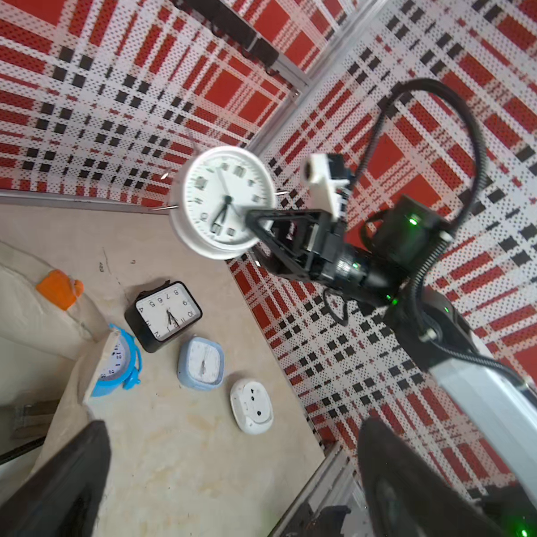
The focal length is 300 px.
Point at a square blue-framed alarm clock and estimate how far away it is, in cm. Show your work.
Pixel: (203, 356)
Endpoints: (178, 360), (224, 367)
Span in the image = sqrt((224 - 178)**2 + (367 - 360)**2) = 47 px
Actual span ~ 9.9 cm
Distance = focal length * actual span / span in the image = 300 * 9.9 / 47 = 63.2 cm
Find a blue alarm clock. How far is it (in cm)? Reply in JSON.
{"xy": [119, 373], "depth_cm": 49.8}
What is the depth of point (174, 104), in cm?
64.5
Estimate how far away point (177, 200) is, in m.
0.304
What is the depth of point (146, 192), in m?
0.834
